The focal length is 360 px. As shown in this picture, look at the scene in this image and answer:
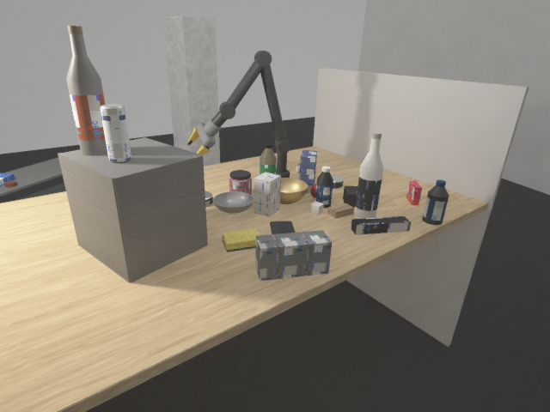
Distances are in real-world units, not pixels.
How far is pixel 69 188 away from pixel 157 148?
0.827 feet

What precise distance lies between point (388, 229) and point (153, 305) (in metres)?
0.749

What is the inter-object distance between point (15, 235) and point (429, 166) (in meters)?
1.582

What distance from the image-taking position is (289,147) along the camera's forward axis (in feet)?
5.027

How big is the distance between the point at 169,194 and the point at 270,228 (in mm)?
382

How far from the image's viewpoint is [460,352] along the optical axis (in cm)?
170.5

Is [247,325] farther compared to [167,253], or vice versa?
[167,253]

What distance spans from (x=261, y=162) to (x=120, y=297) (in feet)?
2.558

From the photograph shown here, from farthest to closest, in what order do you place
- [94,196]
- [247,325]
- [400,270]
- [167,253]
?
[400,270] → [167,253] → [94,196] → [247,325]

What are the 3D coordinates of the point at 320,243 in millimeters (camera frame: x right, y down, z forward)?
(116, 94, 906)

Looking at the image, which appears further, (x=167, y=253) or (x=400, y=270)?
(x=400, y=270)

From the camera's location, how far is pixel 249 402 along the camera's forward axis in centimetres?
143.2

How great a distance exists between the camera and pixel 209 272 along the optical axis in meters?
0.940

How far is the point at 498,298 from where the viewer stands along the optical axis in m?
2.089

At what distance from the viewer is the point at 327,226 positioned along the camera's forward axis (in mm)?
1203

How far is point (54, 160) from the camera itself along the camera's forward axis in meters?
1.855

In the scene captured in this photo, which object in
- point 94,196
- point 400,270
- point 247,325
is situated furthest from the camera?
point 400,270

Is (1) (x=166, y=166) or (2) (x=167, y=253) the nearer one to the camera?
(1) (x=166, y=166)

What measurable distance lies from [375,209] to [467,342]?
103.7cm

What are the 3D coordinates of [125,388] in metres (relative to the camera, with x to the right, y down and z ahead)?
(-0.269, 0.328, 0.643)

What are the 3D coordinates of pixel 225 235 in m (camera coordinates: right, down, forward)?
(-0.147, 0.088, 1.065)

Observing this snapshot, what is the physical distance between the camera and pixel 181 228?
0.968 metres

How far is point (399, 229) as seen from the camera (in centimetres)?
117.4
